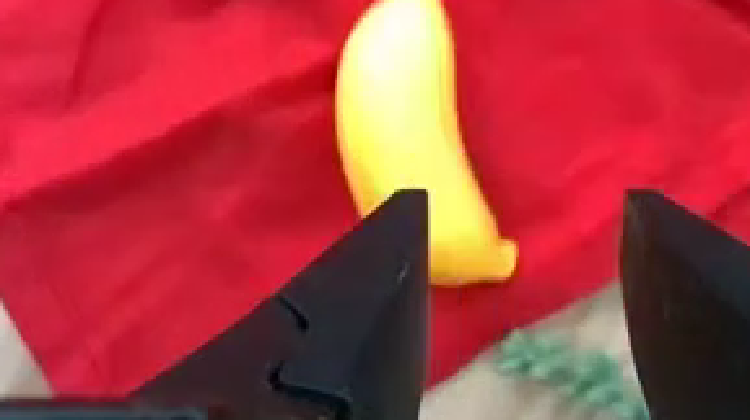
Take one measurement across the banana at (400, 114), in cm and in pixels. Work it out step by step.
True span: about 8.9 cm
Edges: (368, 9), (453, 286)
Apparent span = sqrt((453 - 368)^2 + (286 - 9)^2) = 290 px
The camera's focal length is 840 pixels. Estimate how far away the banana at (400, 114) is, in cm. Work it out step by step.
Depth = focal length * true span / apparent span = 840 * 8.9 / 290 = 25.8 cm
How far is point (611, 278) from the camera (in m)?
0.284
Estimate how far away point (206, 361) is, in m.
0.063
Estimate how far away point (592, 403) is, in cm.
27.9
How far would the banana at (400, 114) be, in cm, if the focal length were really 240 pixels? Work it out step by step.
Depth = focal length * true span / apparent span = 240 * 8.9 / 290 = 7.4 cm
